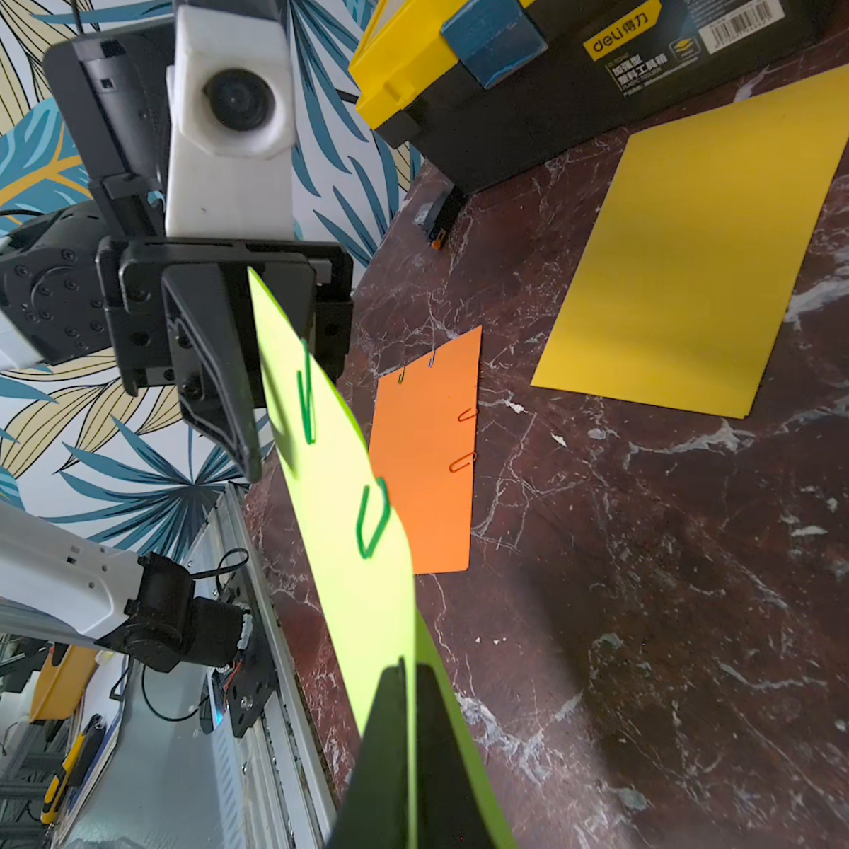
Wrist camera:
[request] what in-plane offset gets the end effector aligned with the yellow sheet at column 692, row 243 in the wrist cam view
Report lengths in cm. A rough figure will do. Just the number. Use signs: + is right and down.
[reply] +18, -4
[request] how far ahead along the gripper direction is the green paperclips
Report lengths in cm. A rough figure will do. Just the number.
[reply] 2
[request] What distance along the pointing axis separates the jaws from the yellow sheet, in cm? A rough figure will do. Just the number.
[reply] 26
